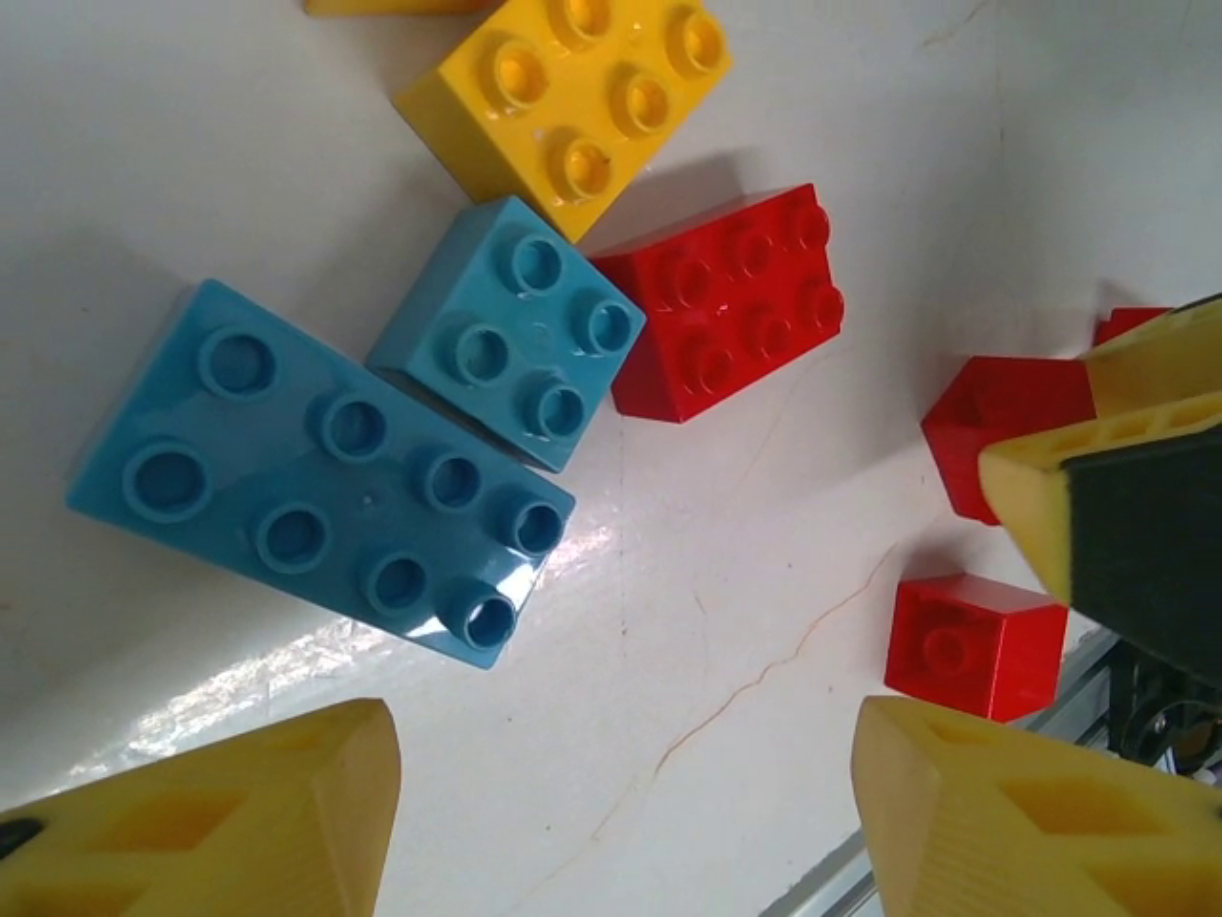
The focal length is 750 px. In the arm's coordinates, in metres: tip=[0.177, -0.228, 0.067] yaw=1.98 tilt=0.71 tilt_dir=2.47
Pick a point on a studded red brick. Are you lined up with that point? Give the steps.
Studded red brick: pixel (734, 297)
Going straight down, the gripper lands at: (509, 661)
Offset right in the image ≈ 0.049 m
Offset up in the image ≈ 0.058 m
Image right, in the arm's axes = (cos(yaw), sin(yaw)) = (cos(1.98), sin(1.98)) = (-0.398, 0.917)
Image up, in the arm's axes = (-sin(yaw), cos(yaw)) = (-0.917, -0.398)
Move = offset right · image right + offset up · image up = 0.049 · (-0.398, 0.917) + 0.058 · (-0.917, -0.398) = (-0.073, 0.022) m
Goal = tip + move = (0.177, -0.228) + (-0.073, 0.022) = (0.104, -0.206) m
Length of the move = √((-0.073)² + 0.022²) = 0.076 m
Lined up (within 0.02 m)? 0.076 ≥ 0.02, so no
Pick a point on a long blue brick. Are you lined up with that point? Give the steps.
Long blue brick: pixel (316, 476)
Going straight down, the gripper lands at: (509, 661)
Offset right in the image ≈ -0.027 m
Offset up in the image ≈ 0.033 m
Image right, in the arm's axes = (cos(yaw), sin(yaw)) = (cos(1.98), sin(1.98)) = (-0.398, 0.917)
Image up, in the arm's axes = (-sin(yaw), cos(yaw)) = (-0.917, -0.398)
Move = offset right · image right + offset up · image up = -0.027 · (-0.398, 0.917) + 0.033 · (-0.917, -0.398) = (-0.020, -0.038) m
Goal = tip + move = (0.177, -0.228) + (-0.020, -0.038) = (0.157, -0.266) m
Length of the move = √((-0.020)² + (-0.038)²) = 0.043 m
Lined up (within 0.02 m)? 0.043 ≥ 0.02, so no
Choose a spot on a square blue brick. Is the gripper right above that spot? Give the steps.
Square blue brick: pixel (505, 333)
Going straight down, the gripper lands at: (509, 661)
Offset right in the image ≈ 0.000 m
Offset up in the image ≈ 0.050 m
Image right, in the arm's axes = (cos(yaw), sin(yaw)) = (cos(1.98), sin(1.98)) = (-0.398, 0.917)
Image up, in the arm's axes = (-sin(yaw), cos(yaw)) = (-0.917, -0.398)
Move = offset right · image right + offset up · image up = 0.000 · (-0.398, 0.917) + 0.050 · (-0.917, -0.398) = (-0.046, -0.020) m
Goal = tip + move = (0.177, -0.228) + (-0.046, -0.020) = (0.131, -0.248) m
Length of the move = √((-0.046)² + (-0.020)²) = 0.050 m
Lined up (within 0.02 m)? 0.050 ≥ 0.02, so no
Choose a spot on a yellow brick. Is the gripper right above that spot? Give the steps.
Yellow brick: pixel (573, 96)
Going straight down, the gripper lands at: (509, 661)
Offset right in the image ≈ 0.014 m
Offset up in the image ≈ 0.087 m
Image right, in the arm's axes = (cos(yaw), sin(yaw)) = (cos(1.98), sin(1.98)) = (-0.398, 0.917)
Image up, in the arm's axes = (-sin(yaw), cos(yaw)) = (-0.917, -0.398)
Move = offset right · image right + offset up · image up = 0.014 · (-0.398, 0.917) + 0.087 · (-0.917, -0.398) = (-0.085, -0.022) m
Goal = tip + move = (0.177, -0.228) + (-0.085, -0.022) = (0.092, -0.250) m
Length of the move = √((-0.085)² + (-0.022)²) = 0.088 m
Lined up (within 0.02 m)? 0.088 ≥ 0.02, so no
